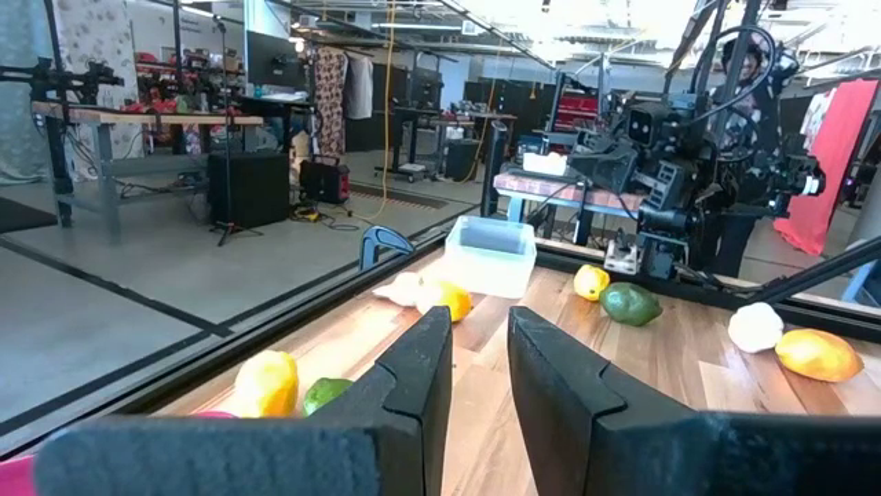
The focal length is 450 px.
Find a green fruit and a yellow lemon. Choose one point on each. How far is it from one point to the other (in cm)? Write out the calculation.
Green fruit: pixel (631, 305), depth ≈ 56.5 cm
Yellow lemon: pixel (264, 393), depth ≈ 31.8 cm
Gap in the image plane ≈ 36.8 cm
Depth gap = 56.5 − 31.8 = 24.7 cm
Distance = √(gap in the image plane² + depth gap²) = √(36.8² + 24.7²) = 44.3 cm
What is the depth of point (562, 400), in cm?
6.9
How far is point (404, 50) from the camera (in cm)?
498.4
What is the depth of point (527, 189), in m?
1.821
